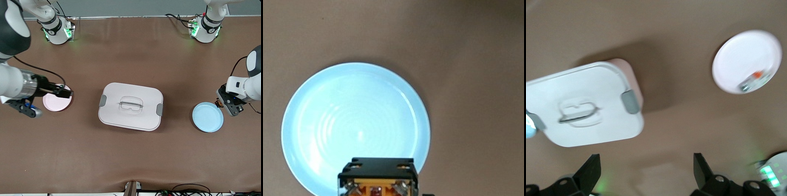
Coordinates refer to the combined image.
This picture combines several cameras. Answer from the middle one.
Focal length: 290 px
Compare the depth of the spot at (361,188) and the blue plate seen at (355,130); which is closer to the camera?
spot at (361,188)
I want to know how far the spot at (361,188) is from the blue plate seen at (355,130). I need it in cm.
25.0
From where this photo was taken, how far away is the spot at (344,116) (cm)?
37.0
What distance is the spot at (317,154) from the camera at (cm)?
37.0
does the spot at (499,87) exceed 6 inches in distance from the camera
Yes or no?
Yes
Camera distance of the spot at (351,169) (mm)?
135
